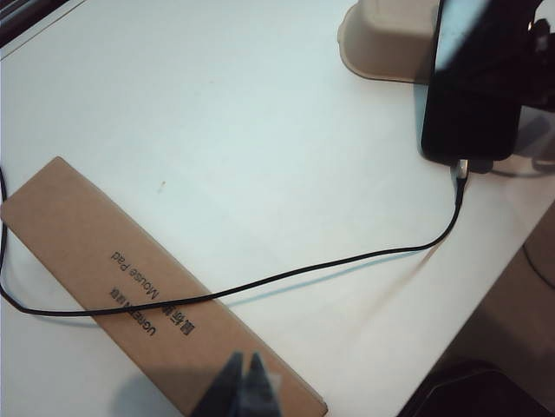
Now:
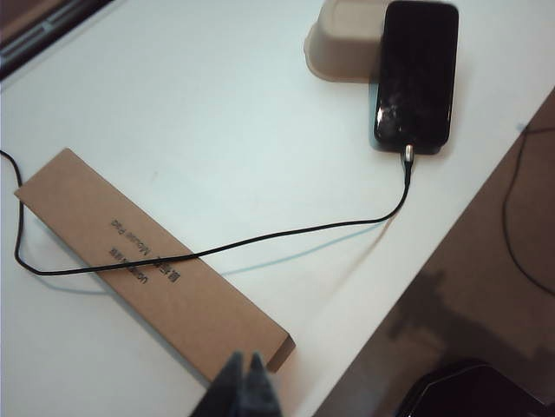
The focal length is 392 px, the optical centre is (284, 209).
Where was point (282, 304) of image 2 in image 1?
[310, 351]
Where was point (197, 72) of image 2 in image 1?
[211, 60]
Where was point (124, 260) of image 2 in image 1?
[127, 303]
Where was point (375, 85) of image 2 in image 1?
[424, 87]
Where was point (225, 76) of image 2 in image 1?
[244, 66]
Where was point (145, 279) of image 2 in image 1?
[152, 330]
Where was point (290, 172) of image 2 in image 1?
[320, 188]
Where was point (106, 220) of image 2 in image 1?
[105, 252]
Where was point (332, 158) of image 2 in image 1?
[369, 173]
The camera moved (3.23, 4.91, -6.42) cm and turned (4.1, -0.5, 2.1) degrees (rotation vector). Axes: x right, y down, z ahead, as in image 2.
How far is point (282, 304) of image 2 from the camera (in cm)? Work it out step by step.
Match in image 1: (310, 351)
Lens distortion: small
With the camera's turn undone = (310, 351) rotated by (-4.1, 0.5, -2.1) degrees = (320, 383)
Parallax in y = 383 - 304 = 79 px
Pixels from centre = 383 - 209 = 174 px
Depth = (focal length * move down - pixels from centre * move ahead) / parallax = (392 * 4.91 - 174 * (-6.42)) / 79 = (1924.72 - (-1117.08)) / 79 = 3041.8 / 79 = 38.5 cm
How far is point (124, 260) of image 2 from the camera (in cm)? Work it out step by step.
Match in image 1: (127, 303)
Lens distortion: small
With the camera's turn undone = (127, 303) rotated by (-4.1, 0.5, -2.1) degrees = (132, 339)
Parallax in y = 339 - 260 = 79 px
Pixels from centre = 339 - 209 = 130 px
Depth = (focal length * move down - pixels from centre * move ahead) / parallax = (392 * 4.91 - 130 * (-6.42)) / 79 = (1924.72 - (-834.6)) / 79 = 2759.32 / 79 = 34.9 cm
